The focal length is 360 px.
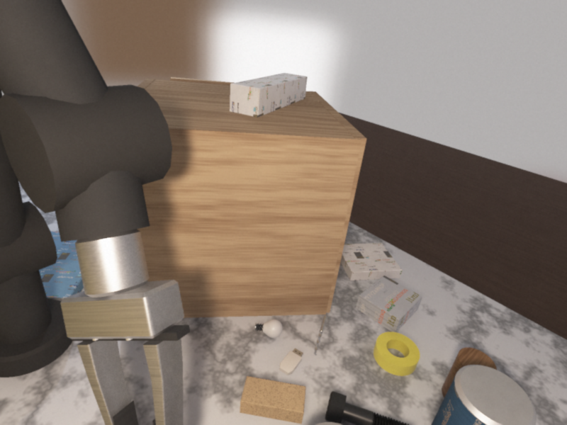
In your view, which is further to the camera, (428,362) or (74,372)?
(428,362)

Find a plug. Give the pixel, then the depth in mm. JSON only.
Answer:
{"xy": [290, 362], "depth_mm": 485}

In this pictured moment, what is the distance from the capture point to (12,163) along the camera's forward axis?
0.269 metres

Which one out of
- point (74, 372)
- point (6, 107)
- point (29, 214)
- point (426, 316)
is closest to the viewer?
point (6, 107)

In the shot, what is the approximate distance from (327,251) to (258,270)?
105 millimetres

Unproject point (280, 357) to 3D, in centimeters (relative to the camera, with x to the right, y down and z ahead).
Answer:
(-0.4, 20.2, 50.0)

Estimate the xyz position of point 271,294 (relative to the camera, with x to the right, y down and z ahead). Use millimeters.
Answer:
(-18, 125, 546)

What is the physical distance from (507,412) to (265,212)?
0.331 m

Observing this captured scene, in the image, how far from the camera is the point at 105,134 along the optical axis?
0.807 ft

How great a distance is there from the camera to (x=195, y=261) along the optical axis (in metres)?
0.499

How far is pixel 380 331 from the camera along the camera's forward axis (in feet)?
1.839

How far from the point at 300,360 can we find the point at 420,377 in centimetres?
16.8

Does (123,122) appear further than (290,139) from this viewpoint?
No

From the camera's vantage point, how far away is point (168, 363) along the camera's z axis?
0.880 ft

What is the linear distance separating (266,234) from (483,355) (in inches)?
12.46

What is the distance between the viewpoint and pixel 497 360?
0.532 metres

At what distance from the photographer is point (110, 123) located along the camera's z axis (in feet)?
0.822

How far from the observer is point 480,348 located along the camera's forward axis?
1.807ft

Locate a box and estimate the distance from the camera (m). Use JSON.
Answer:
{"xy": [388, 303], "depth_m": 0.576}
